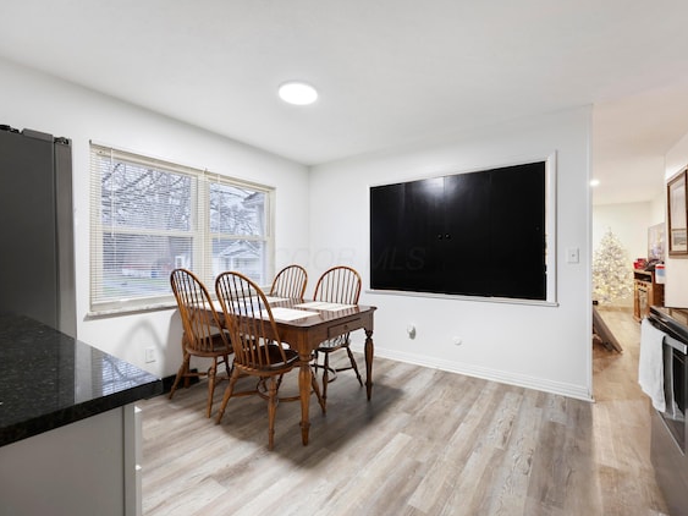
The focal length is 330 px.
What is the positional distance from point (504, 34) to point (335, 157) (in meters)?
2.39

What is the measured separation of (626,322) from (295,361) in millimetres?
6083

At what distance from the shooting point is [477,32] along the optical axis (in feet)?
5.69

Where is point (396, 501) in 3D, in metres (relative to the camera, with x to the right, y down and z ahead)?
(0.24, 1.13, 1.53)

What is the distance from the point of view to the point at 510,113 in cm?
272

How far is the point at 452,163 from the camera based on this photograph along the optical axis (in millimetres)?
3205

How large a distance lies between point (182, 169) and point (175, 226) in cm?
51

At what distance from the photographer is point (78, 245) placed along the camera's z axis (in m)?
2.31

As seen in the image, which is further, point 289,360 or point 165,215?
point 165,215

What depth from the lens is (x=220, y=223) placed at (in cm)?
327

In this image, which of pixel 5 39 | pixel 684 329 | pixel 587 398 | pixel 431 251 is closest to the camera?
pixel 684 329

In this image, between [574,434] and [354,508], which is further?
[574,434]

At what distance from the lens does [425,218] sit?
133 inches

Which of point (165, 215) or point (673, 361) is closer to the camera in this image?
point (673, 361)

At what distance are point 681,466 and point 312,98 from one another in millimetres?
2803

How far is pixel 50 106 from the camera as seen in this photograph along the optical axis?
219 cm

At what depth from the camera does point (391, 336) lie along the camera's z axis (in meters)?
3.59

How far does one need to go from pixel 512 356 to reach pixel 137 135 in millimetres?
3608

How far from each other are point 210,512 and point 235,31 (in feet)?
7.65

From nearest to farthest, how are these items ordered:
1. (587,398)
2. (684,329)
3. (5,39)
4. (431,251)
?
(684,329) < (5,39) < (587,398) < (431,251)

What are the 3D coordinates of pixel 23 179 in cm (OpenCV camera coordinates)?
(-137, -34, 144)

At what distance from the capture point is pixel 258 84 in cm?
228

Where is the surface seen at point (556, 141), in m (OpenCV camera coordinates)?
(1.73, -0.95, 2.68)
